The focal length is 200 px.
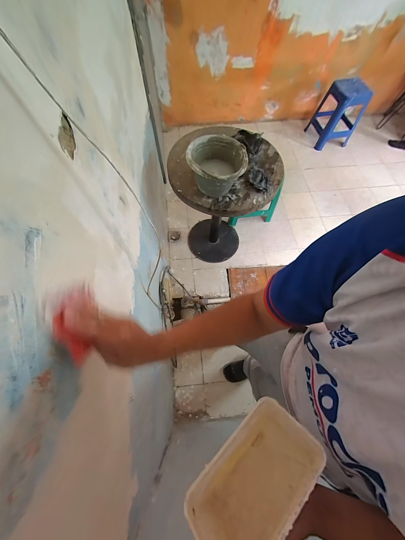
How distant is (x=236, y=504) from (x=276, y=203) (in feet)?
6.16

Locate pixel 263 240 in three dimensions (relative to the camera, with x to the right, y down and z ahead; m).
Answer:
(0.522, -0.256, 1.724)

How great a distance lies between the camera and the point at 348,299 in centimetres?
21.4

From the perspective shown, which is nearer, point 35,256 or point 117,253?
point 35,256

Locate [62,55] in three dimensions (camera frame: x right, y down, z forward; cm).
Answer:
(-23.6, -36.1, 33.8)

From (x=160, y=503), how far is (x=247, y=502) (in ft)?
1.21

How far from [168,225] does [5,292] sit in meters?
1.62

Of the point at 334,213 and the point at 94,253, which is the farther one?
the point at 334,213

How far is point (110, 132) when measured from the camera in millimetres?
556

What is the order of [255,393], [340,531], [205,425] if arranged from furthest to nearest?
1. [205,425]
2. [255,393]
3. [340,531]

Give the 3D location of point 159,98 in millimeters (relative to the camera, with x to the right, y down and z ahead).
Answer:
(-460, -1848, 2162)

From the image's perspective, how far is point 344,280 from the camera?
0.727ft

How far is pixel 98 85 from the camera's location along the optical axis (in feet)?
1.62

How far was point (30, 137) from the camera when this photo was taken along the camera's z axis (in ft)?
0.84

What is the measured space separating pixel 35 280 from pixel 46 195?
118 millimetres

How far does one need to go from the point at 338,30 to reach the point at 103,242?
8.391 ft

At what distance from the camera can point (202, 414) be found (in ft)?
4.02

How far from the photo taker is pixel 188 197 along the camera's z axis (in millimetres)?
944

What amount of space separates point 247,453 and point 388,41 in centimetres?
269.8

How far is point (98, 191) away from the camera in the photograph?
1.457ft

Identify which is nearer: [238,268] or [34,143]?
[34,143]

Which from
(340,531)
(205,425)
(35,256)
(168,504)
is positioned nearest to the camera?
(35,256)

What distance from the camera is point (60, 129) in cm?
32.5
